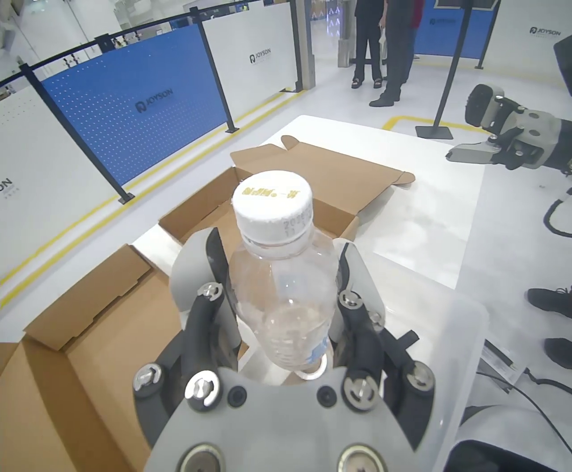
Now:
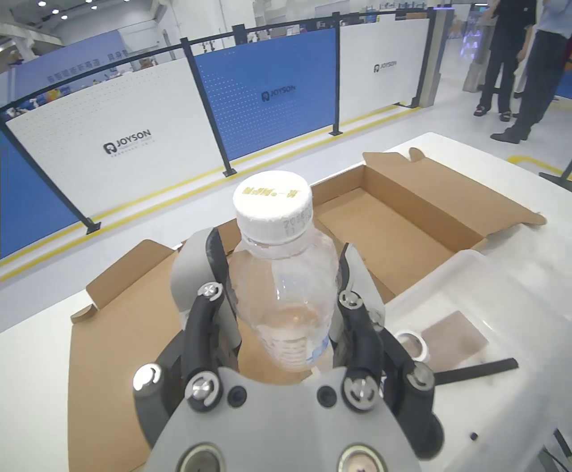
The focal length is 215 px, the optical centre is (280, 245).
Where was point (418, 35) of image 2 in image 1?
[283, 20]
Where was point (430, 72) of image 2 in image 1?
[303, 54]
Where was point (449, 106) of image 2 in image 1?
[330, 84]
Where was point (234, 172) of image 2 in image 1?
[131, 197]
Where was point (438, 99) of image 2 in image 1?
[319, 79]
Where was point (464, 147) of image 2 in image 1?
[333, 123]
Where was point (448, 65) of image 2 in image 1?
[319, 45]
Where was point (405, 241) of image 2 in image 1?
hidden
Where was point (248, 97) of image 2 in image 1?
[121, 110]
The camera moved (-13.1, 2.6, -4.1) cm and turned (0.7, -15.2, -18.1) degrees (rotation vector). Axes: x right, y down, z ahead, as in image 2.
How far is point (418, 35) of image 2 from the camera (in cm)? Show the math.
Same point in image 1: (283, 20)
Lens distortion: too large to triangulate
Depth by eye ≈ 235.7 cm
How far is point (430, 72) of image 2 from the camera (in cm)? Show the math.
Same point in image 1: (303, 54)
Lens distortion: too large to triangulate
Depth by eye ≈ 262.0 cm
